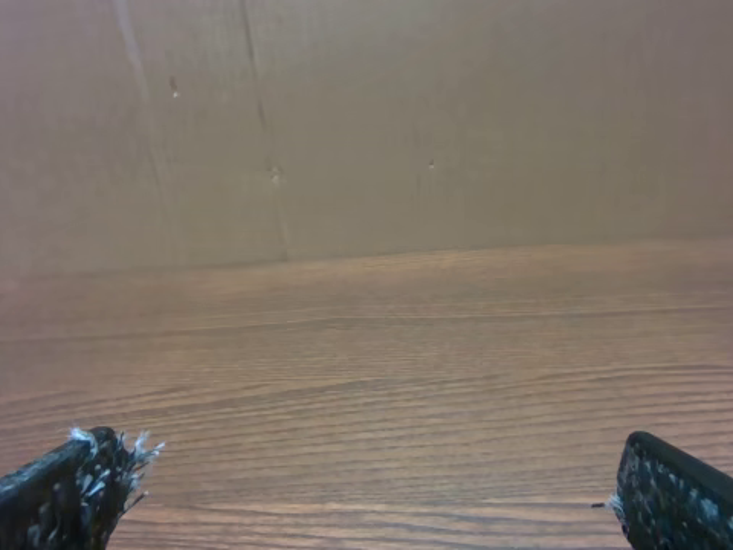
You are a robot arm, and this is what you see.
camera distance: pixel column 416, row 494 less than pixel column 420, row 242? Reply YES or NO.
YES
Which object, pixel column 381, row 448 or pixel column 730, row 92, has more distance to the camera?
Pixel column 730, row 92
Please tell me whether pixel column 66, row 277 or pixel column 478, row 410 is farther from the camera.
Pixel column 66, row 277
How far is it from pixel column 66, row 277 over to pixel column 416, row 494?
About 60.3 cm
